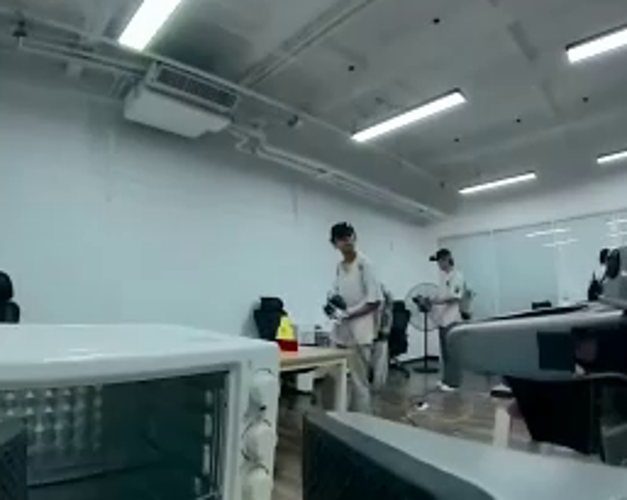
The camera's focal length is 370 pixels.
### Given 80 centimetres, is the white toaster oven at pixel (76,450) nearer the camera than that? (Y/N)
Y

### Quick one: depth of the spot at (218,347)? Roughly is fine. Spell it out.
thirty-nine centimetres

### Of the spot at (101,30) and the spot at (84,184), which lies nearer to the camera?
the spot at (101,30)

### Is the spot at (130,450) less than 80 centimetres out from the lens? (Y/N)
Y

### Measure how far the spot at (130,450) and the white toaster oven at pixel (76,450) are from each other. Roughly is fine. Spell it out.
nine centimetres

